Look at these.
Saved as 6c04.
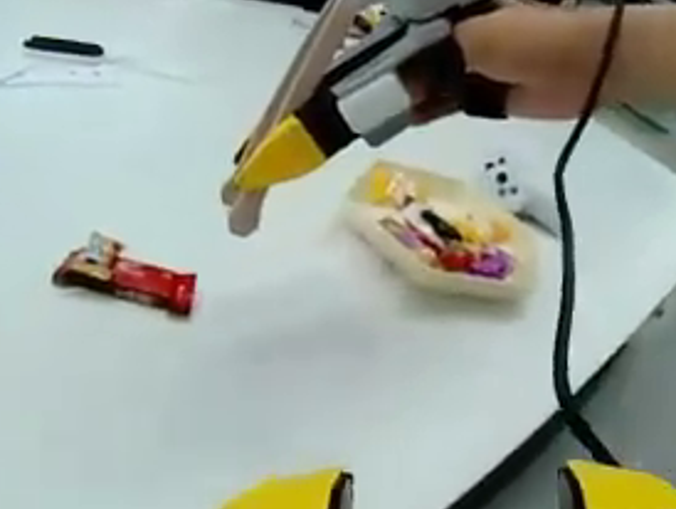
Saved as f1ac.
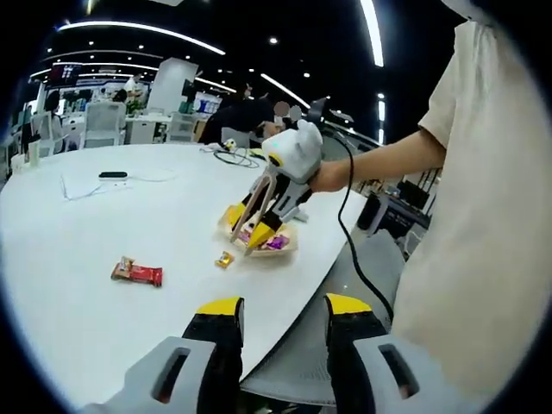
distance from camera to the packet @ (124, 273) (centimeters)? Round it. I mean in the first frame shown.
Approx. 32 centimetres

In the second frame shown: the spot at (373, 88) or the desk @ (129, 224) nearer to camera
The desk @ (129, 224)

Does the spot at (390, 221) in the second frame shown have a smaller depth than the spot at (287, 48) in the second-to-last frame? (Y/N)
N

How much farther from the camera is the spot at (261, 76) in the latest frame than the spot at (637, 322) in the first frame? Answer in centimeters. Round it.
354 centimetres

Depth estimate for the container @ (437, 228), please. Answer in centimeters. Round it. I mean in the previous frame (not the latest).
Approx. 50 centimetres

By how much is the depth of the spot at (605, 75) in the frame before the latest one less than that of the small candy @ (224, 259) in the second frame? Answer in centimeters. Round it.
11 centimetres

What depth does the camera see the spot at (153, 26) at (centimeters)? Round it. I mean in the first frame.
Approx. 82 centimetres

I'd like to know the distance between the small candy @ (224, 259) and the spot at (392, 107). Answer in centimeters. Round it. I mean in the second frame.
Approx. 476 centimetres

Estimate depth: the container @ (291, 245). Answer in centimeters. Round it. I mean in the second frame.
Approx. 45 centimetres

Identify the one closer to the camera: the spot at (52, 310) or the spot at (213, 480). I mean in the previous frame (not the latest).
The spot at (213, 480)

